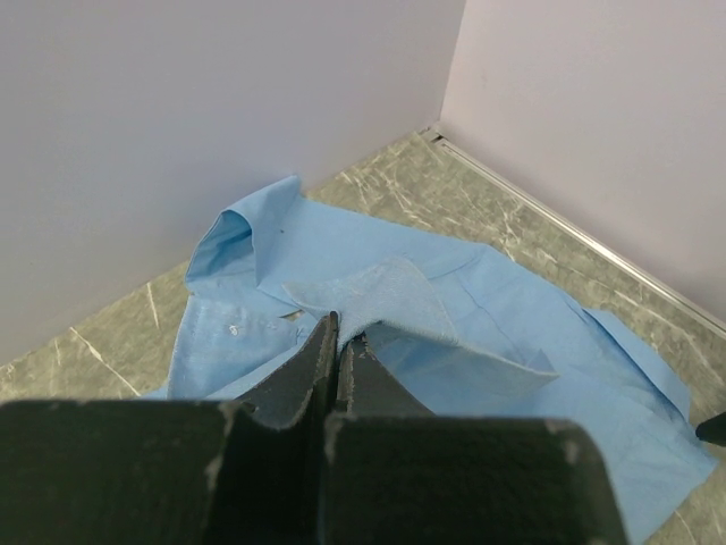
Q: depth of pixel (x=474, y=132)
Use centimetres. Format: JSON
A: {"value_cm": 73.1}
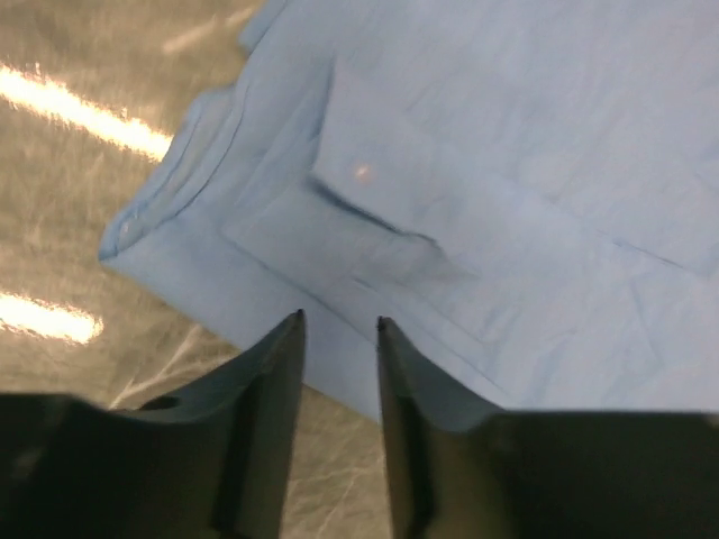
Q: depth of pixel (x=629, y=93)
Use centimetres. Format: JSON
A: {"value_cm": 28.1}
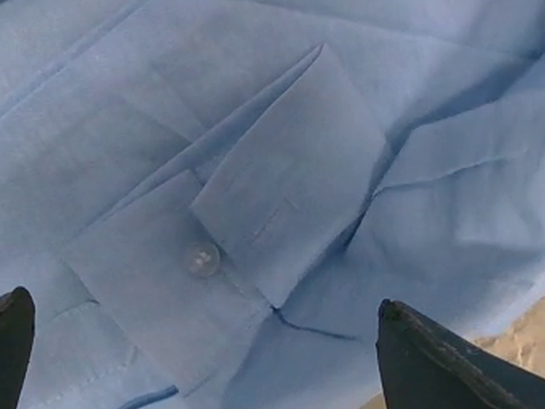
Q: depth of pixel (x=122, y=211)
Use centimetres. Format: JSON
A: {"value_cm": 19.2}
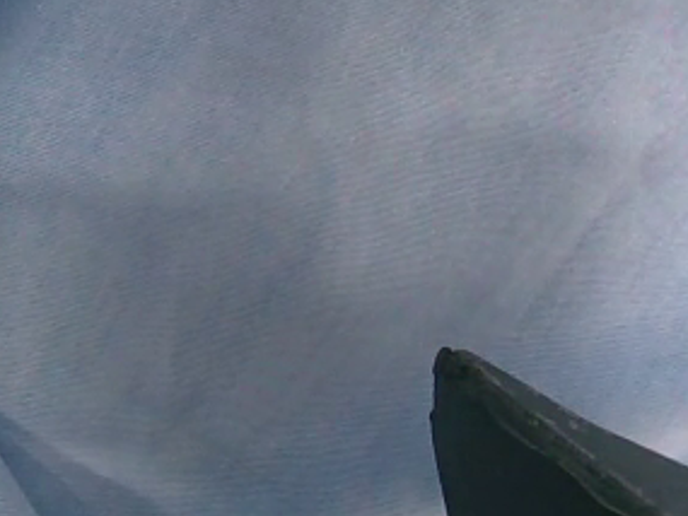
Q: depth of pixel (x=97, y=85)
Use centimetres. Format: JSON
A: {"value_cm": 13.7}
